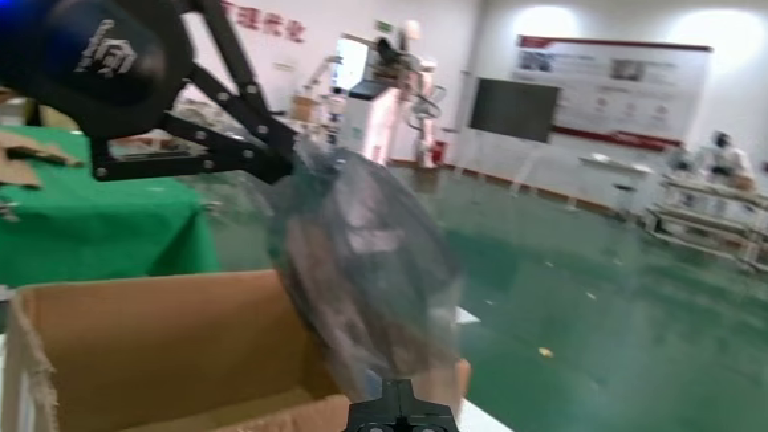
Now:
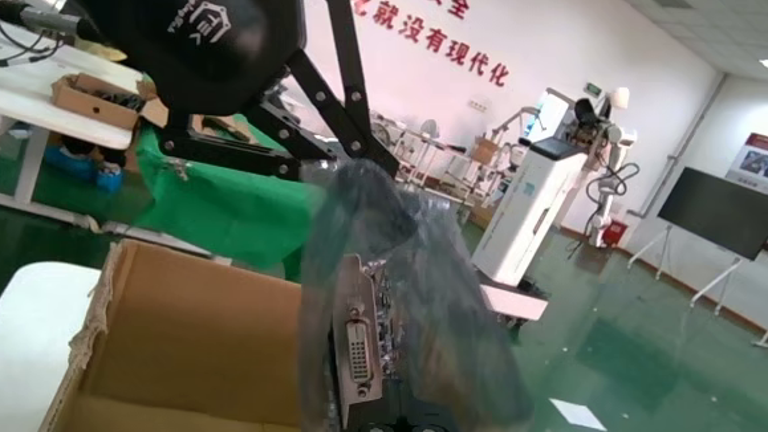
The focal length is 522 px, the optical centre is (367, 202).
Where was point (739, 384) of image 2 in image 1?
[563, 246]
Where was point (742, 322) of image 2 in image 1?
[552, 196]
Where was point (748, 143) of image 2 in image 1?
[519, 45]
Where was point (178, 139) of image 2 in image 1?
[107, 165]
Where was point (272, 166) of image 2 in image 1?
[196, 165]
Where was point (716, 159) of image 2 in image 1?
[500, 65]
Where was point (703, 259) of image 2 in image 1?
[511, 153]
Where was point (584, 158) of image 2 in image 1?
[396, 92]
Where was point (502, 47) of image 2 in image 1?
[292, 4]
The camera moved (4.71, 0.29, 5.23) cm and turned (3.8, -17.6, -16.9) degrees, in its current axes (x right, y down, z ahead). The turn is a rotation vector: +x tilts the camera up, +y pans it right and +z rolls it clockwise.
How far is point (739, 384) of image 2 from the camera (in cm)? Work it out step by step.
Same point in image 1: (563, 246)
Lens distortion: small
With the camera's turn undone = (563, 246) rotated by (-3.8, 17.6, 16.9) degrees = (746, 385)
Shift in x = 746 − 739 = 7 px, too small to triangulate
Depth by eye ≈ 418.4 cm
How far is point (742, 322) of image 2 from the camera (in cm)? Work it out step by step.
Same point in image 1: (552, 196)
Lens distortion: small
With the camera's turn undone = (552, 196) rotated by (-3.8, 17.6, 16.9) degrees = (748, 323)
Shift in x = 748 − 742 = 6 px, too small to triangulate
Depth by eye ≈ 637.8 cm
